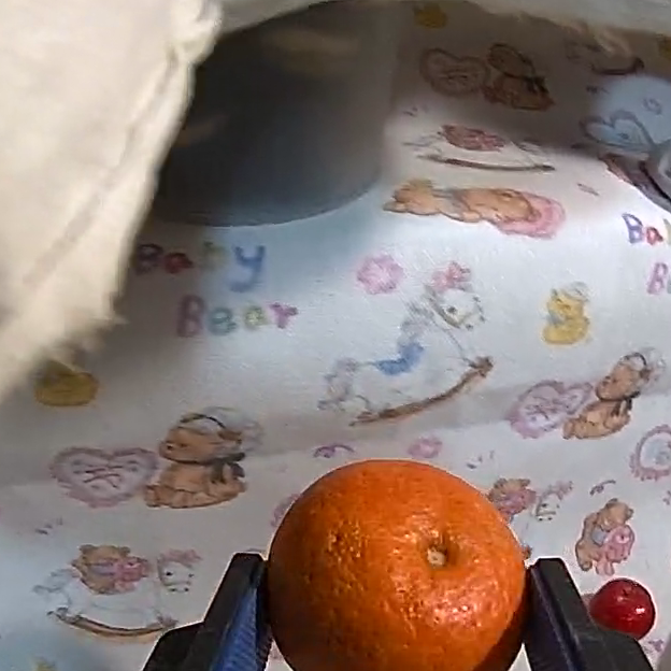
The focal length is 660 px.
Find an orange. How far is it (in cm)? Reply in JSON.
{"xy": [396, 589], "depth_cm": 10.0}
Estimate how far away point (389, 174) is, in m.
0.180
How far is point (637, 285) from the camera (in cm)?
18.1
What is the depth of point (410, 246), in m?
0.156
